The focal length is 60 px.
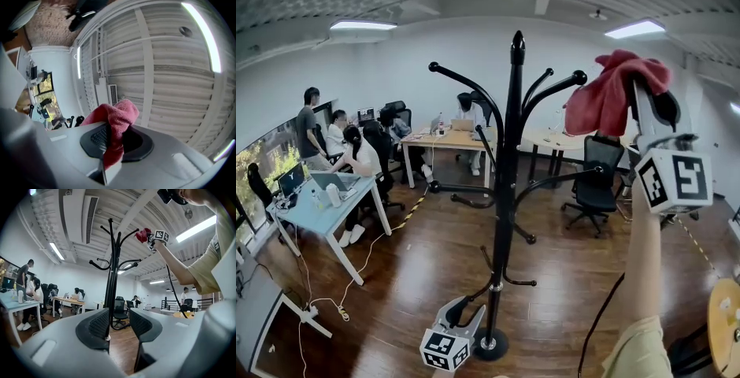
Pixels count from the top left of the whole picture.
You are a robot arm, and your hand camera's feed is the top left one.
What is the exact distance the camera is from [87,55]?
2.248m

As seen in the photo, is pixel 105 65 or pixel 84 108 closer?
pixel 105 65

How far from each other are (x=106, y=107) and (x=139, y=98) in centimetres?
136.9

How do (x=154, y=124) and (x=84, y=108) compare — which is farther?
(x=84, y=108)

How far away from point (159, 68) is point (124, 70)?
832 millimetres

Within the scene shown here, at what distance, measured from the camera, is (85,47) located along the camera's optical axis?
2259mm

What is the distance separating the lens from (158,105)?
3.602 feet

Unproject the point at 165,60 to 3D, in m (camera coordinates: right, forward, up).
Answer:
(0.946, 0.817, 0.654)

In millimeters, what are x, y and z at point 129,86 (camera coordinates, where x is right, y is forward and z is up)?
(300, 1417, 170)

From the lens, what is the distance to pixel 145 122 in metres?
1.085

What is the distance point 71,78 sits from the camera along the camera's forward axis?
2542mm

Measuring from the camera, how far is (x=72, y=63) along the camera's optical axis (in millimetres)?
2085

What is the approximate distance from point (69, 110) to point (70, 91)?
114.4 cm

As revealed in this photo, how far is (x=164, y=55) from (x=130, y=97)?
4.168ft

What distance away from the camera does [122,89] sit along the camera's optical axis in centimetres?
157.0

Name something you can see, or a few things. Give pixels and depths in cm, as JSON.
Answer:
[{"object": "cloth", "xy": [116, 119], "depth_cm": 7.5}]

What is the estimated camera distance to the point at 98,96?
68.87 inches

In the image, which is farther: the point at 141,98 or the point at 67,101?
the point at 67,101
